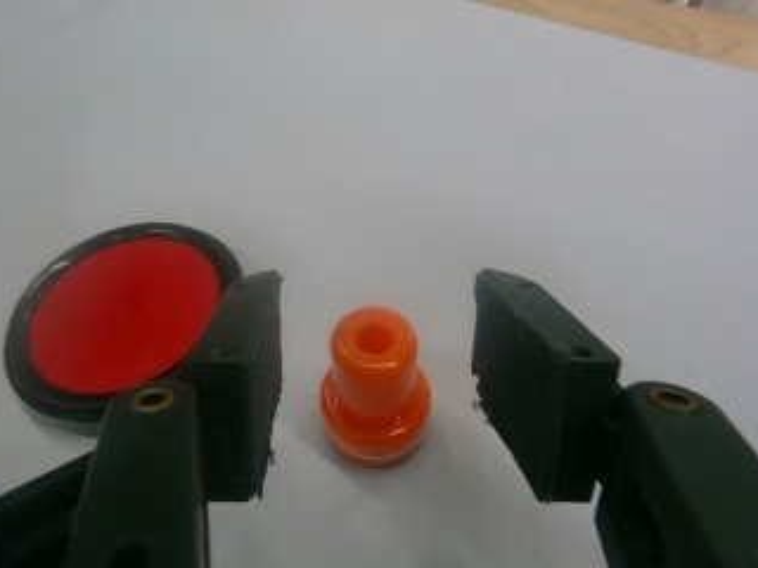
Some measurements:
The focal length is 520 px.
If this image had been mistakenly mirrored left-to-right, on which side of the orange nozzle would the red disc appear, right or left?
right
Would 'it's to the right of the orange nozzle' be a correct hint for locating the red disc in this photo?
no
